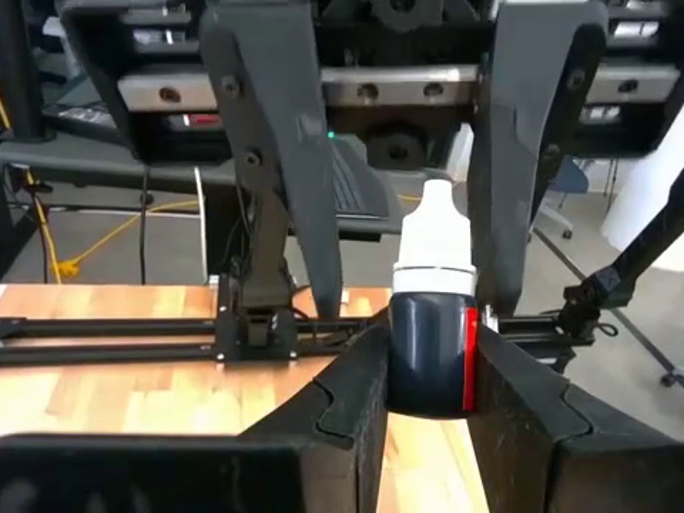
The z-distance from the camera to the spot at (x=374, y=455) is 0.072 m.
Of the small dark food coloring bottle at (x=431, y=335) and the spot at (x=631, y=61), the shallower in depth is the small dark food coloring bottle at (x=431, y=335).
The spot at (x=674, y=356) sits 2.119 m from the camera.
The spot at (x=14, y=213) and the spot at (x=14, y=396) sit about 1.942 m from each other.
